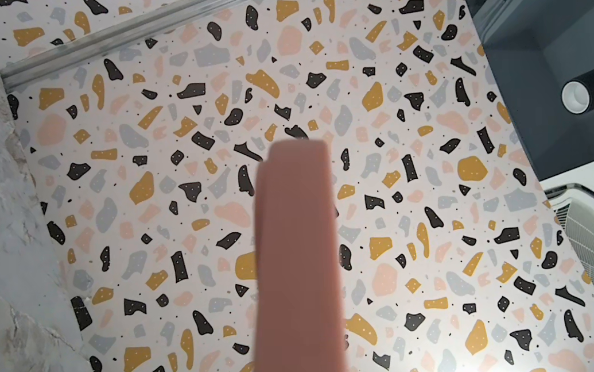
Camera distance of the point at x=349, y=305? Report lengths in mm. It's roughly 743 millimetres from the lens.
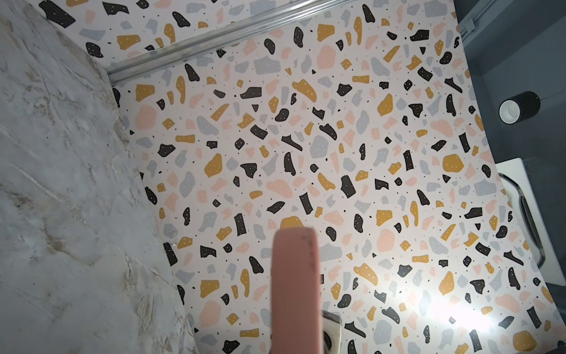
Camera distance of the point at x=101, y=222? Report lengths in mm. It's roughly 426 millimetres from the lens.
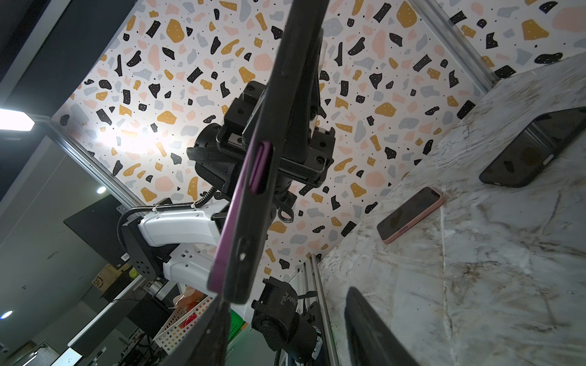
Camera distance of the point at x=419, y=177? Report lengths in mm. It's roughly 539 millimetres from the lens.
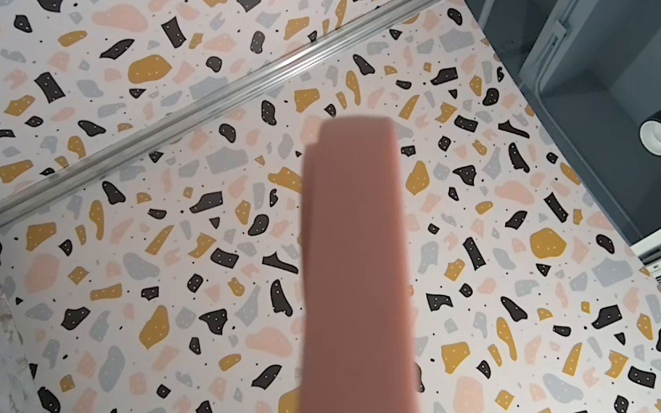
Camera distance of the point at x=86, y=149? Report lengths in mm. It's roughly 829 millimetres from the lens.
